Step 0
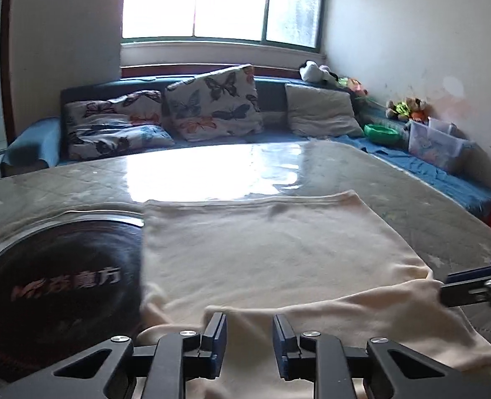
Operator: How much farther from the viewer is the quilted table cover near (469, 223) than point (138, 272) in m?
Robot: I'd say 0.148 m.
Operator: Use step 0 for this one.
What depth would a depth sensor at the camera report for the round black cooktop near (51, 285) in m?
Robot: I'd say 0.241 m.
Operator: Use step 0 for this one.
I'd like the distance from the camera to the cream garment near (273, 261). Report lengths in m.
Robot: The depth is 0.288 m.
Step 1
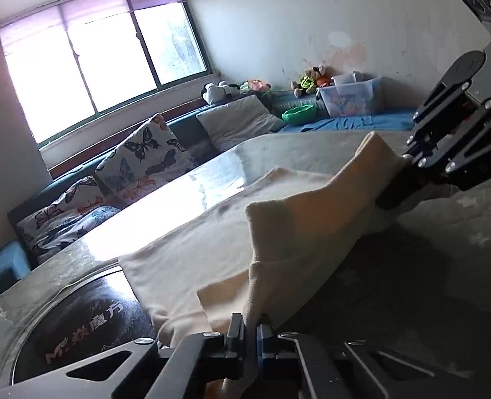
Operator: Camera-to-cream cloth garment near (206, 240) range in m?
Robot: Around 0.363 m.
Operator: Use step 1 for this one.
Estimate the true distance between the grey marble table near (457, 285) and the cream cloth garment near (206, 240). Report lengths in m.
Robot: Best guess: 0.271 m.
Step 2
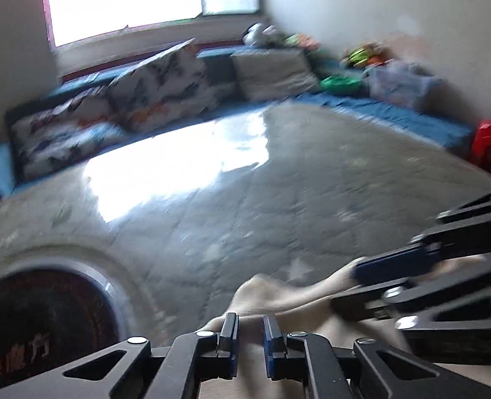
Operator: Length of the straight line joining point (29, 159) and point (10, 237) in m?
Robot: approx 1.362 m
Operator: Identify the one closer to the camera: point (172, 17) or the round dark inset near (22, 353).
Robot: Should be the round dark inset near (22, 353).
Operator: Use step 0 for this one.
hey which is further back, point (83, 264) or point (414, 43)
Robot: Point (414, 43) is more distant.
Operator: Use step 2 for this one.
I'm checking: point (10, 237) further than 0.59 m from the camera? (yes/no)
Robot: No.
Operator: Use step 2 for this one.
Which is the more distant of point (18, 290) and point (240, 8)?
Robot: Point (240, 8) is deeper.
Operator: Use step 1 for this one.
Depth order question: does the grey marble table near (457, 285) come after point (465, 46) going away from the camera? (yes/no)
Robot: No.
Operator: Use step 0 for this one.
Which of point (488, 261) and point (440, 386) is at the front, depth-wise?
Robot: Point (440, 386) is the nearer one.
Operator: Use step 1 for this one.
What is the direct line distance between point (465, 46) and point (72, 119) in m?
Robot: That's roughly 3.221 m.
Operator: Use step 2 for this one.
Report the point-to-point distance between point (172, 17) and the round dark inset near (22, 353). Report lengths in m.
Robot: Straight line: 3.048 m.
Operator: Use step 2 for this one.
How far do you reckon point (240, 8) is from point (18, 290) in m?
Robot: About 3.338 m apart.
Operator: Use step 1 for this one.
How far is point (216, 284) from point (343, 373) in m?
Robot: About 0.182 m apart.
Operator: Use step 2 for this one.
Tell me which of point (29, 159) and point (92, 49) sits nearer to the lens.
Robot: Point (29, 159).
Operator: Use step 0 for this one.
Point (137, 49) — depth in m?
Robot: 2.373 m.
